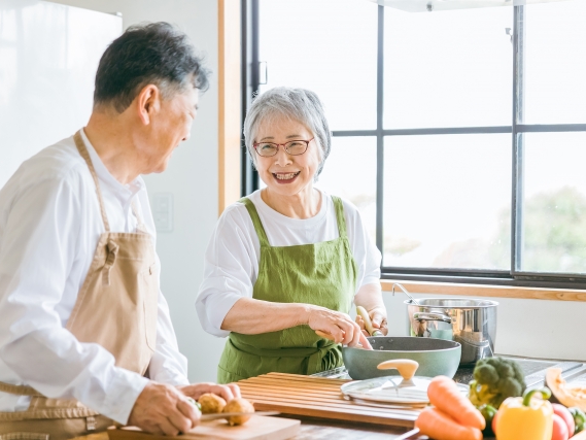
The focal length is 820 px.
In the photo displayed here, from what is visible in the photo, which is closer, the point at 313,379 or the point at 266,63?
the point at 313,379

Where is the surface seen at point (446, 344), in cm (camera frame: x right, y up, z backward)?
(34, -28, -184)

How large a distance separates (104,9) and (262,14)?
740mm

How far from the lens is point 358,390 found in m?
1.61

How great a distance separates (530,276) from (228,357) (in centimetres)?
123

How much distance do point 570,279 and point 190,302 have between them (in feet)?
4.96

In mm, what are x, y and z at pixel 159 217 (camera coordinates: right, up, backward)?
(-574, 9, -3515)

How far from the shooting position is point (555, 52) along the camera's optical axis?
113 inches

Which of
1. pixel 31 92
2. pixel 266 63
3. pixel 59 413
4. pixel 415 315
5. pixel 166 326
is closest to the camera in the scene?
pixel 59 413

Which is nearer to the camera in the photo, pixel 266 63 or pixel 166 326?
pixel 166 326

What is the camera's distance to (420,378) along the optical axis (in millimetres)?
1634

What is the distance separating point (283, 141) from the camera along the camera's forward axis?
87.8 inches

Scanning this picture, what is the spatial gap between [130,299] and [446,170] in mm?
1891

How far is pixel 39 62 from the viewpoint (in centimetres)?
276

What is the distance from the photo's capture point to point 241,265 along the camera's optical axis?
2163 millimetres

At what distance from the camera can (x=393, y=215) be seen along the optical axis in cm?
323

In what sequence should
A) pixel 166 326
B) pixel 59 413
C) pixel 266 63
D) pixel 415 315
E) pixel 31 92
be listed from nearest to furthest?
pixel 59 413 → pixel 166 326 → pixel 415 315 → pixel 31 92 → pixel 266 63

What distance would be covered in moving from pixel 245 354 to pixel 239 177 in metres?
1.35

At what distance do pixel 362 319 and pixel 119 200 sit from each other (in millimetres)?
832

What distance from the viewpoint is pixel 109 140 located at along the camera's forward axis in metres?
1.47

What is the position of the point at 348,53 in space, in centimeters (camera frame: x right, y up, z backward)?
(22, 67, -329)

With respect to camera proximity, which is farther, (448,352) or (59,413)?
(448,352)

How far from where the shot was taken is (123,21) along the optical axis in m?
3.63
